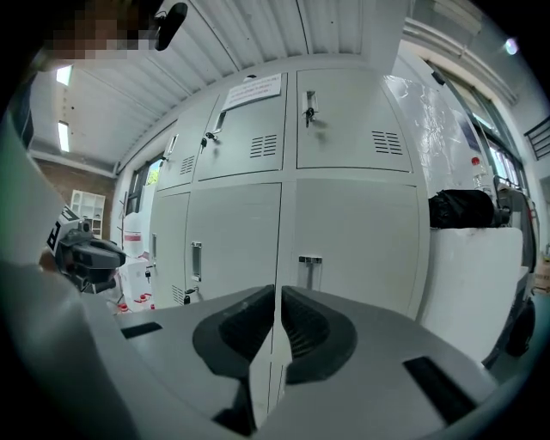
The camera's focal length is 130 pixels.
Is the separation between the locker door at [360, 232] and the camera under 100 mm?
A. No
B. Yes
A.
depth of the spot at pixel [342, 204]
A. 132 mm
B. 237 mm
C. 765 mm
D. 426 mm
B.
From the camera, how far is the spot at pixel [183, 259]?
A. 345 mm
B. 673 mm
A.
